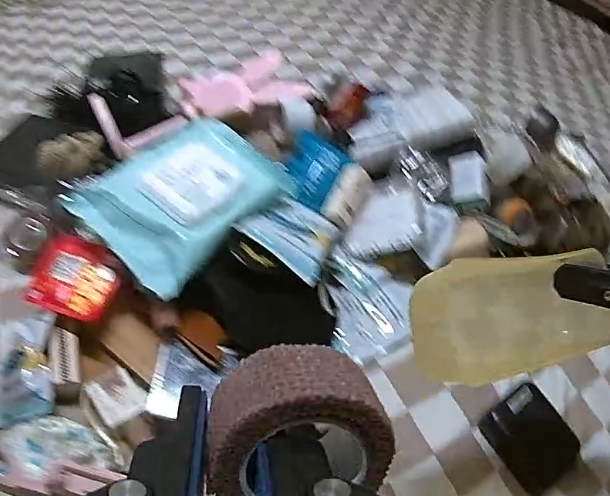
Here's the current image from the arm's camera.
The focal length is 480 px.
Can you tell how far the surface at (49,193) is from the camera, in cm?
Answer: approx. 36.8 cm
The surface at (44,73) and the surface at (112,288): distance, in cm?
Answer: approx. 49.0 cm
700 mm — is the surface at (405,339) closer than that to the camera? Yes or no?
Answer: yes
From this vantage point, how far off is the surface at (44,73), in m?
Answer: approx. 0.609 m
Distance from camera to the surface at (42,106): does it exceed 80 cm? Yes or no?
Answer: no
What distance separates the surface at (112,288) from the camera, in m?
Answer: approx. 0.316 m
